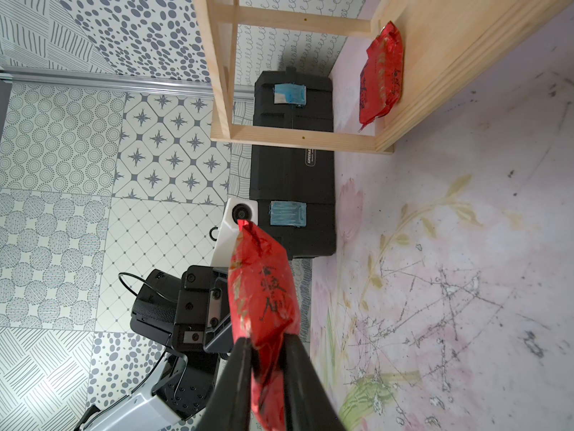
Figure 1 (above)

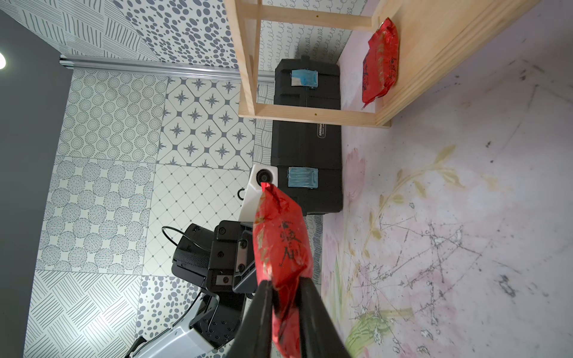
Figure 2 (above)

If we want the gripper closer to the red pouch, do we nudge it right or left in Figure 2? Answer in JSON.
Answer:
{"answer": "right"}
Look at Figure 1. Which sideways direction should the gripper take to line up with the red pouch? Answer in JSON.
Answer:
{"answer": "right"}
